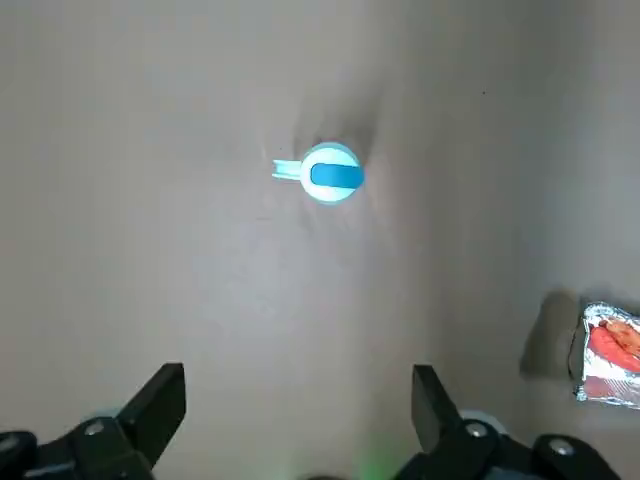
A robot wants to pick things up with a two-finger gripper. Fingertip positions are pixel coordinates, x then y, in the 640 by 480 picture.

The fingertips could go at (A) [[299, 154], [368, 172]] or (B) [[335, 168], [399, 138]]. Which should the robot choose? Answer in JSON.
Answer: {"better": "A", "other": "finger_hits_object"}

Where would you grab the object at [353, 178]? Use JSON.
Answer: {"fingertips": [[295, 155], [367, 190]]}

